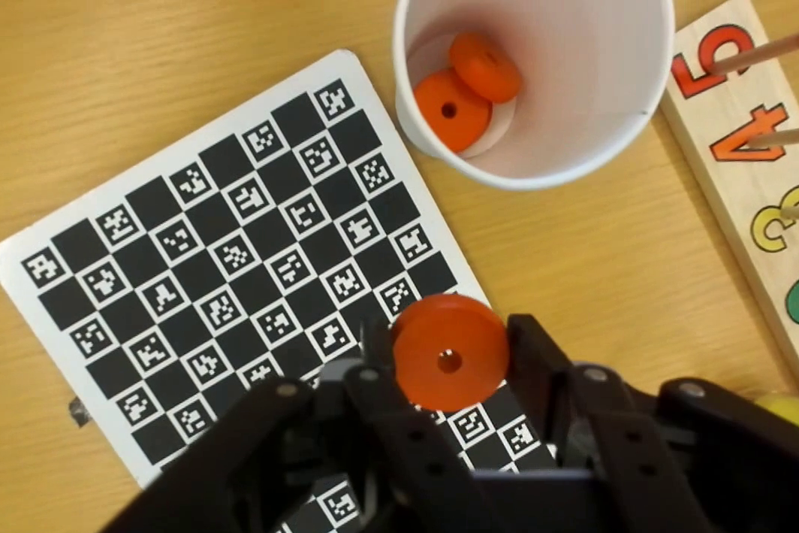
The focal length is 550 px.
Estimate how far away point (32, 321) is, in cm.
26.3
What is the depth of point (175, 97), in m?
0.27
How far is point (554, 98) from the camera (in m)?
0.23
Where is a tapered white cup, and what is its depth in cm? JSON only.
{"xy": [577, 93], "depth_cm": 21.2}
